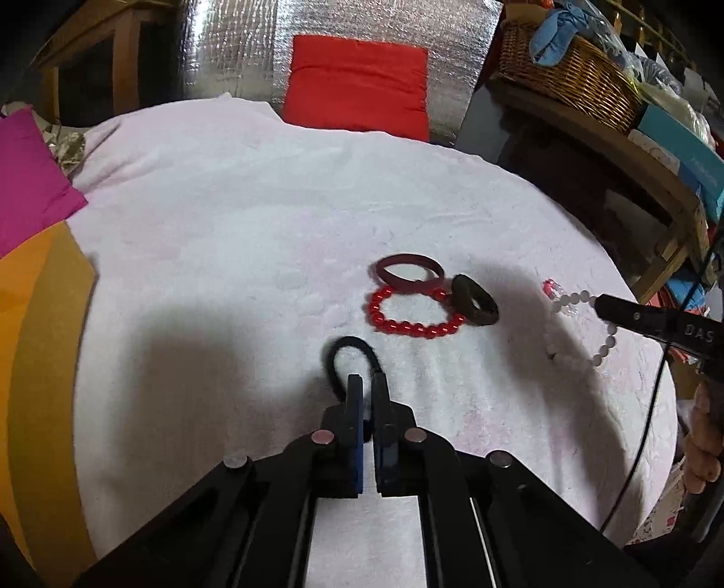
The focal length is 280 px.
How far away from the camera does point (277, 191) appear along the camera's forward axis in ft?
0.893

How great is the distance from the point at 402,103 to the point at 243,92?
1.678ft

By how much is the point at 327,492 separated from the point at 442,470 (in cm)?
3.1

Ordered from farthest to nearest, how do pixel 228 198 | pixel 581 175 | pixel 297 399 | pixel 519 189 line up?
pixel 581 175 > pixel 519 189 > pixel 228 198 > pixel 297 399

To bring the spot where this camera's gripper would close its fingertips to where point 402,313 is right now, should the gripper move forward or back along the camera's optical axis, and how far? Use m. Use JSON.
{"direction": "forward", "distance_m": 0.061}

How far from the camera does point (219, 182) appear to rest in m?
0.278

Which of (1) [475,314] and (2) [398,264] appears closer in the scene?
(1) [475,314]

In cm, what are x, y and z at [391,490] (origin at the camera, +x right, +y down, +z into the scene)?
(0.8, 4.9, 6.4)

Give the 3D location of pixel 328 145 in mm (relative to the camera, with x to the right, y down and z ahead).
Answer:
(-56, -273, 400)

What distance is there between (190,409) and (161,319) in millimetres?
71

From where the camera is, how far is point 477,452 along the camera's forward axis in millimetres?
136

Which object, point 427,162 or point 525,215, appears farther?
point 427,162

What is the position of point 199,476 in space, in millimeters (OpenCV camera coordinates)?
(-82, 84, 104)

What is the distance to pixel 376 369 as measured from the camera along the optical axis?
6.33 inches

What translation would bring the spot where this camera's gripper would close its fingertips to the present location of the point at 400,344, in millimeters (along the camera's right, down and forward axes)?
(25, -13, 46)

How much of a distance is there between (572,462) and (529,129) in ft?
3.580

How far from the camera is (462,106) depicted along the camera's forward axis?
2.372 ft

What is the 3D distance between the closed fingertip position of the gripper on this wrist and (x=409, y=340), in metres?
0.059

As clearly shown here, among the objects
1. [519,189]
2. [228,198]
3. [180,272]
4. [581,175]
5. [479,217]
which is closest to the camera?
[180,272]

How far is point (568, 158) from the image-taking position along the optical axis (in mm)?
634

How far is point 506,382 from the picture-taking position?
0.557ft

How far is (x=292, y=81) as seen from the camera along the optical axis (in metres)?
0.536

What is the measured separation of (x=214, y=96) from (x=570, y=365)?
1078mm

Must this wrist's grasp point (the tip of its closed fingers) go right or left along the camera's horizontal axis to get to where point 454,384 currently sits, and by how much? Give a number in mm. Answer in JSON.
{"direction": "right", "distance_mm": 58}

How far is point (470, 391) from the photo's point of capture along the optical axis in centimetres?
16.1

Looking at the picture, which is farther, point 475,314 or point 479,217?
point 479,217

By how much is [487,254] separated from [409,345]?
0.153m
